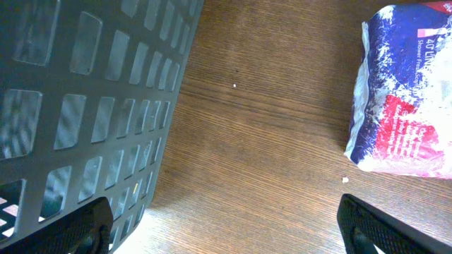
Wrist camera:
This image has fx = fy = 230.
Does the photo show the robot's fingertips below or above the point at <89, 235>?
Above.
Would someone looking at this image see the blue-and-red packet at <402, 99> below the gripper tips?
No.
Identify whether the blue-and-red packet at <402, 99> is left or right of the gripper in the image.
Right.
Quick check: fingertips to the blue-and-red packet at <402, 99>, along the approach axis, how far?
9.3 cm.
